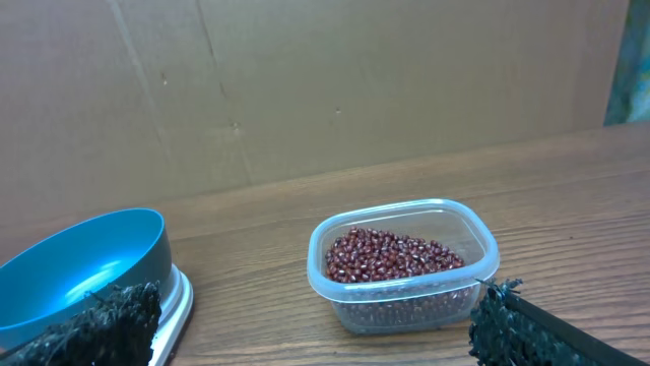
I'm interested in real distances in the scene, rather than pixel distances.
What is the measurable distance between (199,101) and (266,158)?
0.157m

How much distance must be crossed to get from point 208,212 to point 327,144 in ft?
0.813

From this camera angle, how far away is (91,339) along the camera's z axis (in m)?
0.067

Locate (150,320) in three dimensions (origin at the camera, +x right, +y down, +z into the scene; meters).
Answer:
(-0.047, 0.038, 0.090)

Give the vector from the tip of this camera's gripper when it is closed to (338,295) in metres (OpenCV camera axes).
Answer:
(0.013, 0.054, 0.162)

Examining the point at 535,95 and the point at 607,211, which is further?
the point at 535,95

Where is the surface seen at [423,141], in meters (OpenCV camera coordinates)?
(0.189, -0.075, 0.617)

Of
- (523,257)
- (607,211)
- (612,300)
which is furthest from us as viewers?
(607,211)

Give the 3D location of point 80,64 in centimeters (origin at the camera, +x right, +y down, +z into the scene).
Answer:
(-42.0, -20.4, 56.7)

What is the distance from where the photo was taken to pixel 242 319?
1.124ft

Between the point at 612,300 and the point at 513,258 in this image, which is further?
the point at 513,258

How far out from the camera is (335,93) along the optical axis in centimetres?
58.2

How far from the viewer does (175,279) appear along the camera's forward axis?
35.7 cm

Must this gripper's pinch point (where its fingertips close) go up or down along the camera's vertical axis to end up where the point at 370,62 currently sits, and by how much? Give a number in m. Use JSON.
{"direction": "up", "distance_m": 0.237}

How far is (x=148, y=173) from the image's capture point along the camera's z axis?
2.134 ft

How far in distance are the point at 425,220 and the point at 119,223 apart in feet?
1.153

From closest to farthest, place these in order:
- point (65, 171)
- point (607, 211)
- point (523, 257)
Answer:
point (523, 257), point (607, 211), point (65, 171)

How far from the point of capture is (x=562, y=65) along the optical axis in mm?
557

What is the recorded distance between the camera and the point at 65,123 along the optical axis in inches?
24.09

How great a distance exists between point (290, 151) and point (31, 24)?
1.562 ft

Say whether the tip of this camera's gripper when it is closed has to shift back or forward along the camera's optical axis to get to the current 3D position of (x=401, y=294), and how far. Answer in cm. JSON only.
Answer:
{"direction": "forward", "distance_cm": 15.3}

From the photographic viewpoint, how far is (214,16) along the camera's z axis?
53.4 centimetres

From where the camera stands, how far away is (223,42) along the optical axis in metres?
0.550

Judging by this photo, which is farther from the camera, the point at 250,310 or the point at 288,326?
the point at 250,310

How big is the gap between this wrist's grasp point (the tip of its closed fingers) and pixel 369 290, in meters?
0.167

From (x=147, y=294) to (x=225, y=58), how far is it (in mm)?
544

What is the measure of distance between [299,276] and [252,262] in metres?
0.075
